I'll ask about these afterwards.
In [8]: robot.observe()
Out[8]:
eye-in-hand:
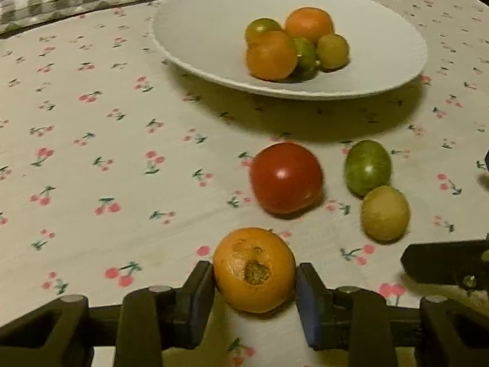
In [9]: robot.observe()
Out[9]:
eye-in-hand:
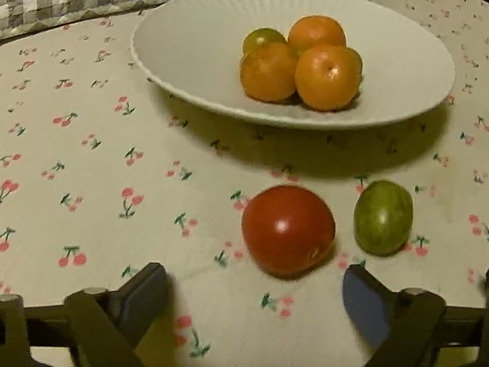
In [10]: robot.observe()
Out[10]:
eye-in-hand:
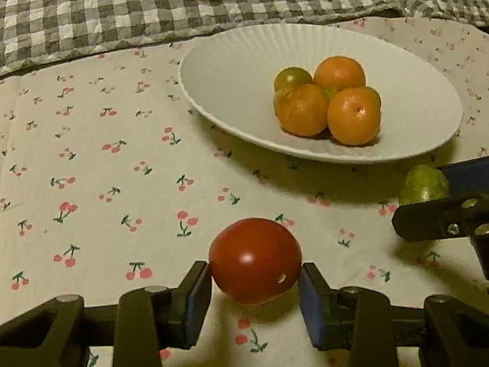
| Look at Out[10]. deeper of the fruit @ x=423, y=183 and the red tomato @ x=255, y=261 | fruit |
